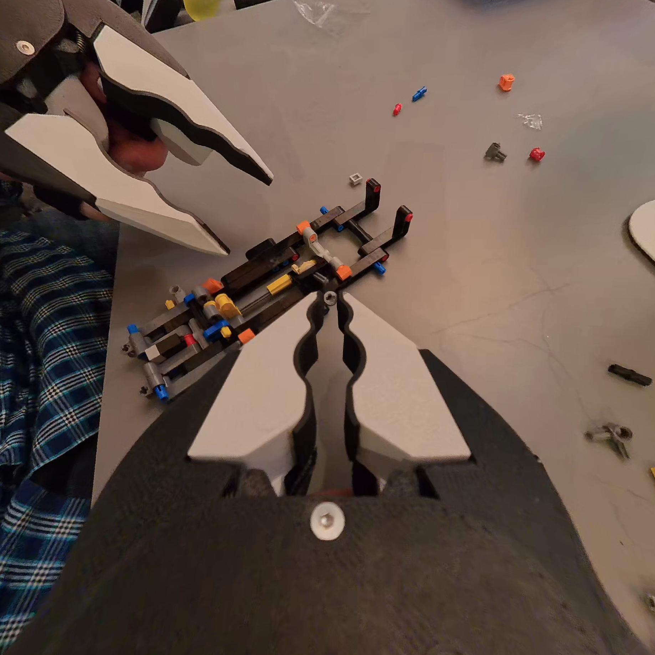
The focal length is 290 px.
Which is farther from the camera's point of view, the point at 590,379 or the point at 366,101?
the point at 366,101

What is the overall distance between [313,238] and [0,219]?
281 millimetres

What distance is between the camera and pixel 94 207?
0.479 ft

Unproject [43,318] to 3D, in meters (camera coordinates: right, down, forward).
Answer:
(-0.200, -0.007, 0.205)

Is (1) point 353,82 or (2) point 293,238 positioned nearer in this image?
(2) point 293,238

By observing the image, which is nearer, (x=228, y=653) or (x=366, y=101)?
(x=228, y=653)

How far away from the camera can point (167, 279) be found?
0.716 ft

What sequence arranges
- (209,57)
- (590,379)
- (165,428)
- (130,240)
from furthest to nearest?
(209,57) > (130,240) > (590,379) > (165,428)

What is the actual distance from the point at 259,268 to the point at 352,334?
4.70 inches

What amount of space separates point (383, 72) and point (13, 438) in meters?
0.432

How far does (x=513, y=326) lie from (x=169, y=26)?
2.038 feet

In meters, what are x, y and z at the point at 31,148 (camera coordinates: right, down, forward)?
(-0.134, -0.081, 0.131)

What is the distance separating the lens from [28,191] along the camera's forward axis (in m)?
0.252

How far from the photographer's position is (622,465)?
0.442ft

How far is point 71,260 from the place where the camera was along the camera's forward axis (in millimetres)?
244

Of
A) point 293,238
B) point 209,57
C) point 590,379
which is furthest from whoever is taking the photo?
point 209,57

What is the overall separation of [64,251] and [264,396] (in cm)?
27.9

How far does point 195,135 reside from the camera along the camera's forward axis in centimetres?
16.7

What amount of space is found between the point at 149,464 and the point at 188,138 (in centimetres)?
19.9

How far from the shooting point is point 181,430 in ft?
0.228

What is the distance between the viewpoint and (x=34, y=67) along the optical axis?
0.132 m

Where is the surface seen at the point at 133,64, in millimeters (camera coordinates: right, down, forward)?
(-101, -136, 148)

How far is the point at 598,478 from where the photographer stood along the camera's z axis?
13.4 centimetres
